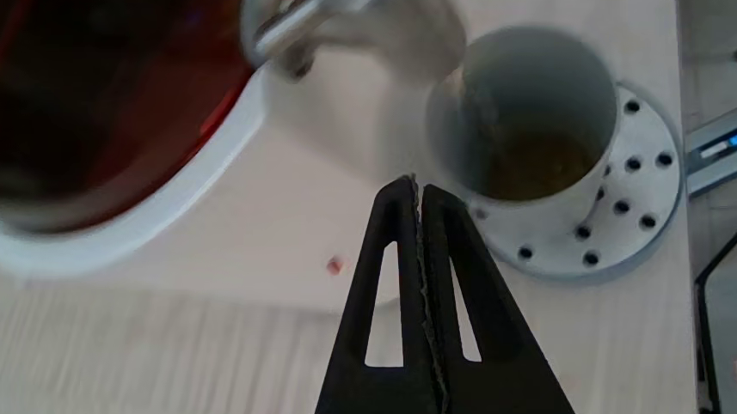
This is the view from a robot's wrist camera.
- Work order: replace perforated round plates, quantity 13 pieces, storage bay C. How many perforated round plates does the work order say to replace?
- The work order says to replace 13 pieces.
- Is the spot at (602,313) nearer to the point the photo was taken from than the point at (524,120)? (Y/N)
- N
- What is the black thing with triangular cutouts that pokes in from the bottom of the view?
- It's a gripper with two fingers pressed together.
- closer one? the spot at (136,347) / the spot at (600,113)
- The spot at (600,113), by the look of it.
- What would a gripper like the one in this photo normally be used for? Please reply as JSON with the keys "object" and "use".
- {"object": "gripper", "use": "grasping, holding and moving objects"}
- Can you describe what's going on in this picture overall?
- A black two-fingered gripper points at a pale work surface, with its fingers closed together. There is a pale container with some brownish contents on a round plate full of holes, and a big dark red, glossy object with a white rim at the upper left. A blurry metallic piece sits near the top, and a tiled floor shows at the right edge.
